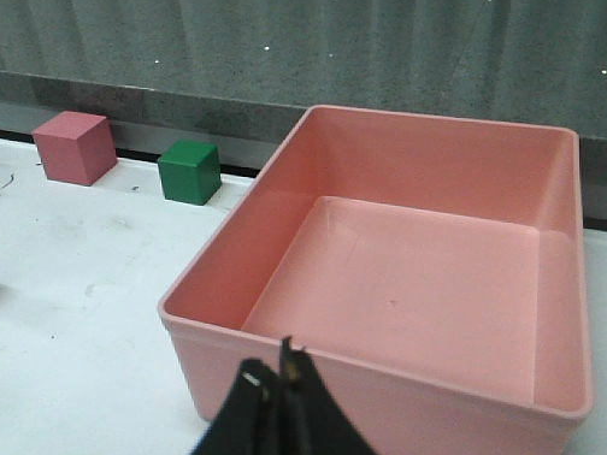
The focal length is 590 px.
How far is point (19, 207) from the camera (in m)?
0.655
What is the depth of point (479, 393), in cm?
29.8
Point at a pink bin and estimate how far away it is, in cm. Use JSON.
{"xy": [407, 242], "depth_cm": 55.9}
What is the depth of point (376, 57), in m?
0.696
